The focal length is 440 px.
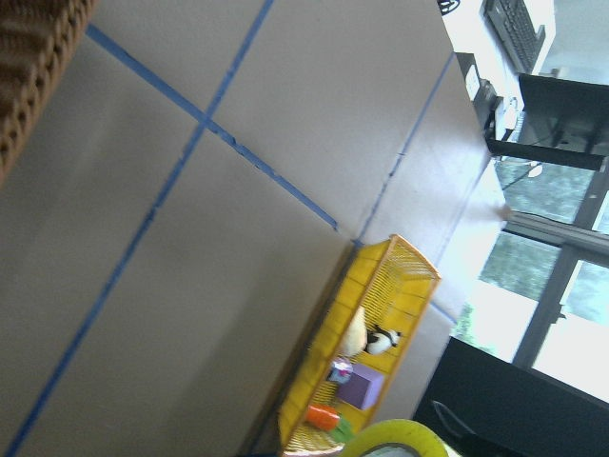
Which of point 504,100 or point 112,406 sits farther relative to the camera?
point 504,100

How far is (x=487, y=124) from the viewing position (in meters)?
1.168

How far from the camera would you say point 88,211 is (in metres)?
0.391

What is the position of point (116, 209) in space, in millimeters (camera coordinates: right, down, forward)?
(-175, -20, 411)

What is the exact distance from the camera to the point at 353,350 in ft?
2.547

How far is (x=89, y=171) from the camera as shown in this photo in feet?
1.250

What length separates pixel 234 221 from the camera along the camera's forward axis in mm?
531

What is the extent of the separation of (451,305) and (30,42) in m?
1.245

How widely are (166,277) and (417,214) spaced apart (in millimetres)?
592

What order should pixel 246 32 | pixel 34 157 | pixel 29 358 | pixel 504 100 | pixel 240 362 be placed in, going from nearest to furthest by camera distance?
pixel 34 157 → pixel 29 358 → pixel 246 32 → pixel 240 362 → pixel 504 100

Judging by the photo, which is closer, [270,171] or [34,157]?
[34,157]

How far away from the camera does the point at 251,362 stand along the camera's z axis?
643 millimetres

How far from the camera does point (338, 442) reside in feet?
2.725

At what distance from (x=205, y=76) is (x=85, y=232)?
0.617ft

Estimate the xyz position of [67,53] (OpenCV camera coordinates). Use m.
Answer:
(-0.151, -0.112, 0.279)

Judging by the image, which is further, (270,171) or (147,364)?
(270,171)

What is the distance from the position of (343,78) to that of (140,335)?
1.359ft

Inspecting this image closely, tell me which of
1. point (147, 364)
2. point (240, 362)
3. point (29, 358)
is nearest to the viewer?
point (29, 358)

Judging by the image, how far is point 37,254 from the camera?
0.369m

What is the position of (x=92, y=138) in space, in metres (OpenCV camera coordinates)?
(-0.180, -0.078, 0.375)

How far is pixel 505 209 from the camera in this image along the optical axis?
56.21 inches

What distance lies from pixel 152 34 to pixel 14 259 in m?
0.222

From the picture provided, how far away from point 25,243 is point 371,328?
2.234 ft
